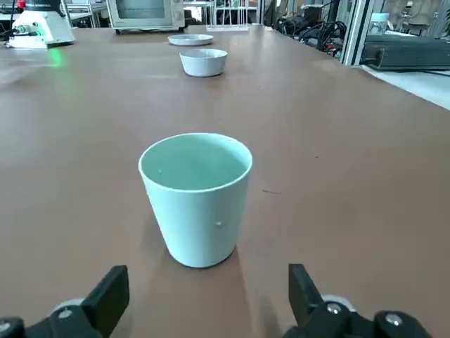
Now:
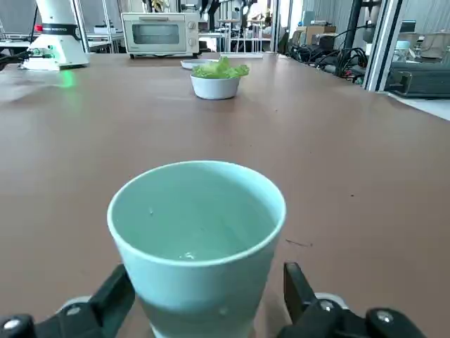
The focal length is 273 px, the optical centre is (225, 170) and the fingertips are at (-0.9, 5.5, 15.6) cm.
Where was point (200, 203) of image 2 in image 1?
[196, 162]
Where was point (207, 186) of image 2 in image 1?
[200, 150]
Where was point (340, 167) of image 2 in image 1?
[311, 135]
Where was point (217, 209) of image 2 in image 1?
[208, 166]
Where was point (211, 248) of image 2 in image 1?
[204, 186]
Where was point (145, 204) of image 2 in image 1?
[156, 167]
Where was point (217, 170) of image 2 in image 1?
[206, 139]
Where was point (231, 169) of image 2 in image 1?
[216, 138]
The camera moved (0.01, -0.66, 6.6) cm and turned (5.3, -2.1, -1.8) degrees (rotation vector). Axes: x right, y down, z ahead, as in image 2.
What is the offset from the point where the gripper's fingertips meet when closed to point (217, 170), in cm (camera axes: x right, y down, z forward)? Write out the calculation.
Same point in image 1: (206, 139)
Lens distortion: small
Without the rotation = (206, 139) rotated by (-5.3, 2.1, 1.8) degrees = (217, 164)
Disparity in y = 164 - 170 = -6 px, too small to triangulate
Estimated depth ~ 14.8 cm
Right of the camera = (x - centre x) * depth / focal length = (217 - 225) * 14.8 / 273 = -0.4 cm
Down from the camera = (y - centre y) * depth / focal length = (170 - 170) * 14.8 / 273 = 0.0 cm
Offset = (right, down, depth) - fingertips = (-0.4, 0.0, 14.8) - (-0.9, 5.5, 15.6) = (0.5, -5.5, -0.8) cm
Between the fingers? no
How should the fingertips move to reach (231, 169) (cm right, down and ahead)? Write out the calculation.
Same point in image 1: (216, 138)
Lens distortion: small
Without the rotation = (216, 138) rotated by (-5.3, 2.1, 1.8) degrees = (227, 163)
Disparity in y = 163 - 169 = -6 px, too small to triangulate
Estimated depth ~ 14.5 cm
Right of the camera = (x - centre x) * depth / focal length = (231 - 225) * 14.5 / 273 = 0.3 cm
Down from the camera = (y - centre y) * depth / focal length = (169 - 170) * 14.5 / 273 = -0.1 cm
Offset = (right, down, depth) - fingertips = (0.3, -0.1, 14.5) - (-0.9, 5.5, 15.6) = (1.2, -5.6, -1.1) cm
Between the fingers? no
